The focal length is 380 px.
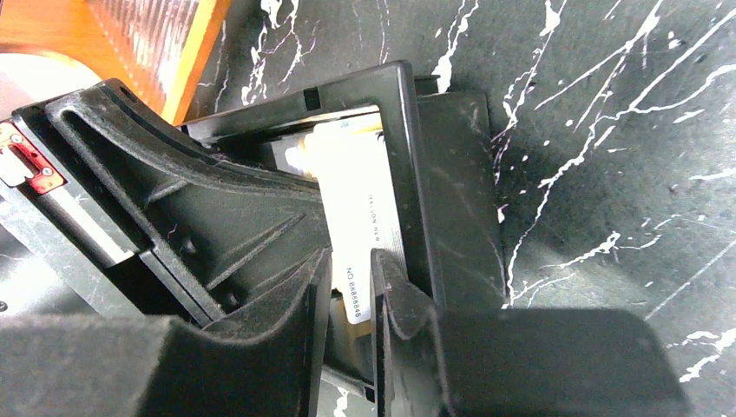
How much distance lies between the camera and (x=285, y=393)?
2.93 inches

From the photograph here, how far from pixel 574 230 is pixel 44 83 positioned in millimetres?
405

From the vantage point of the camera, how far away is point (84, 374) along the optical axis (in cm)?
3.1

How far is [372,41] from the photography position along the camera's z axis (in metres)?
0.189

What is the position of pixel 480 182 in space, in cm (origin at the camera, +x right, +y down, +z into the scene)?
(4.6, -1.2, 15.5)

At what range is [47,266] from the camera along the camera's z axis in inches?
4.71

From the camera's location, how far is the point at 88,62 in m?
0.320

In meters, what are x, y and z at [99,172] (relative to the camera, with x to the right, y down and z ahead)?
(-0.083, -0.012, 0.115)

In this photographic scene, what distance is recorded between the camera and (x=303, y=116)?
0.412 ft

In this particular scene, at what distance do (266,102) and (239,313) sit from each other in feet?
0.261

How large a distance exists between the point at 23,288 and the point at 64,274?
20 mm

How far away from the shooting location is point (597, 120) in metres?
0.140

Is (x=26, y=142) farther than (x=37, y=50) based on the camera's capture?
No

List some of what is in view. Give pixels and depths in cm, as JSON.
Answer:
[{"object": "whitish card", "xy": [360, 191], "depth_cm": 14.4}, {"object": "orange wooden rack", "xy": [130, 35], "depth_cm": 32.7}, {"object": "box", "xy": [408, 156], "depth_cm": 10.3}]

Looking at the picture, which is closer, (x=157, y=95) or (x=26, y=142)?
(x=26, y=142)

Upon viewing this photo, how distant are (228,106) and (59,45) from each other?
16.3 cm

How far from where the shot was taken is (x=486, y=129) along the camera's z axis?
158 millimetres

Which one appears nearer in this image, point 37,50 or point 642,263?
point 642,263
